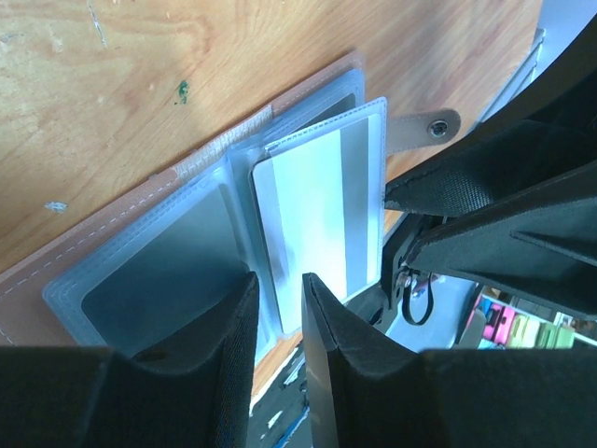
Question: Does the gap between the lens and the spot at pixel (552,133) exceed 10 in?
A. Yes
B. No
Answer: B. No

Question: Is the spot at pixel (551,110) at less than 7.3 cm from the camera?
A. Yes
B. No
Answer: B. No

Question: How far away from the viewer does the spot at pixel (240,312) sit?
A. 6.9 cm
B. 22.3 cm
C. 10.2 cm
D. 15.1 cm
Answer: C. 10.2 cm

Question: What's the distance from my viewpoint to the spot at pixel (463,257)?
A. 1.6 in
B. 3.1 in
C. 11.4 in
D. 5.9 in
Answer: D. 5.9 in

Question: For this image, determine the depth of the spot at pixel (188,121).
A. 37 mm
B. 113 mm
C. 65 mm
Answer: B. 113 mm

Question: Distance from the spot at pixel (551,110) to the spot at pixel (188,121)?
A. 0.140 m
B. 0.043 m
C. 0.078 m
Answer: A. 0.140 m

